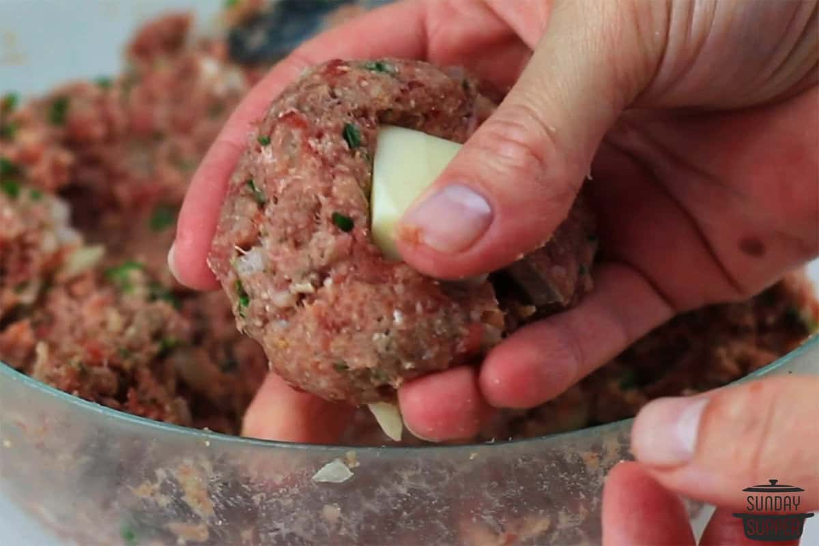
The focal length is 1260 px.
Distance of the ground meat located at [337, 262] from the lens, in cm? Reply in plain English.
The distance between the camera and the ground meat located at [337, 262] comes out to 27.2 cm.

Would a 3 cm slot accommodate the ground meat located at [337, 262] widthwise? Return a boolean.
false

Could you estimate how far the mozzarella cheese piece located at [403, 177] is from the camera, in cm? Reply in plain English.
The distance between the camera and the mozzarella cheese piece located at [403, 177] comes out to 27.7 cm.

